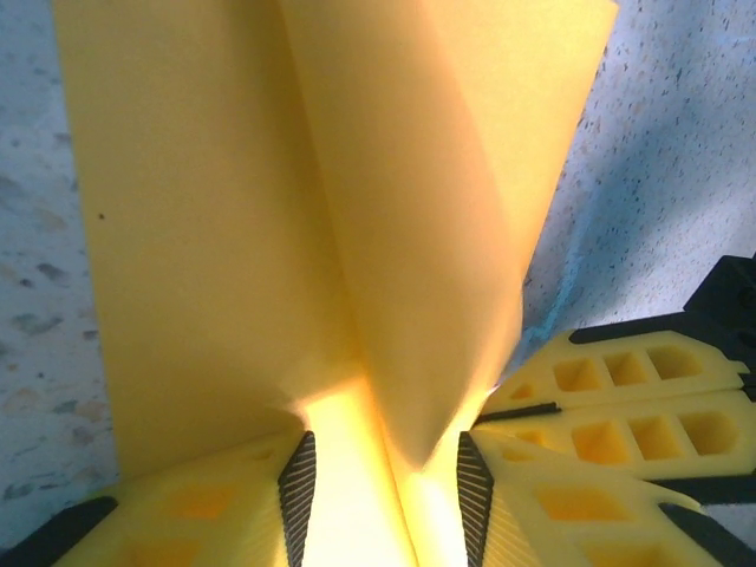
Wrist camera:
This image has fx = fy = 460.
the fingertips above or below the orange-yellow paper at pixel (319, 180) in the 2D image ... below
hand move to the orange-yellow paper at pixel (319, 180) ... 1.0 cm to the left, 5.4 cm up, 0.4 cm forward
